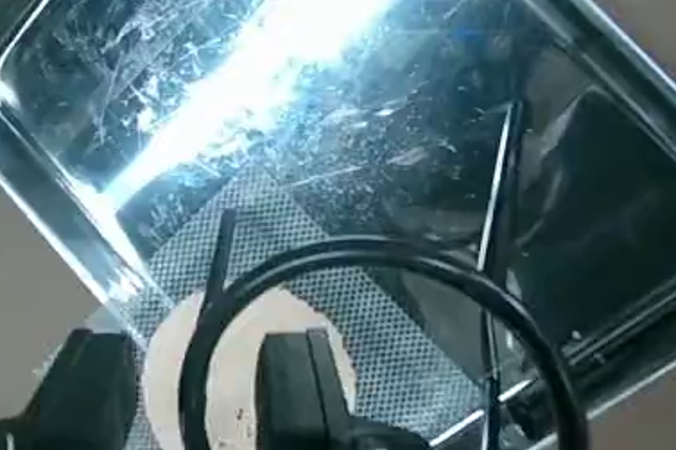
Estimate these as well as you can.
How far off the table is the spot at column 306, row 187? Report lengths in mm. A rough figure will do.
~0 mm.
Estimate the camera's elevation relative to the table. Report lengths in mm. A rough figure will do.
~253 mm.
